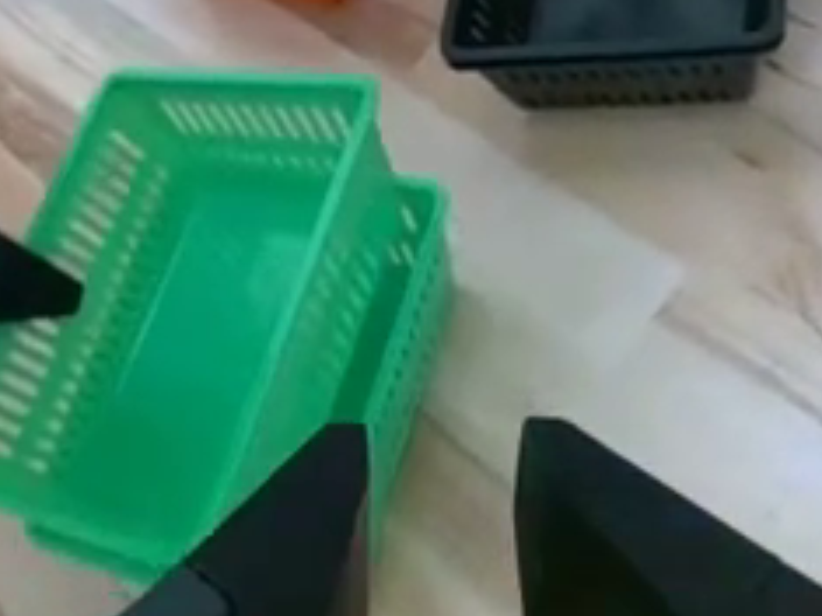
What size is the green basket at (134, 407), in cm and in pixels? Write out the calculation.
True size ≈ 16.7 cm
Opposite edges: (74, 549), (297, 78)
Size in the image = √((297 - 74)² + (549 - 78)²) = 521 px
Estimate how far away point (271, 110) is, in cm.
38.0
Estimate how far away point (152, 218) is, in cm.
42.7
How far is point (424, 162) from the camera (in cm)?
45.7
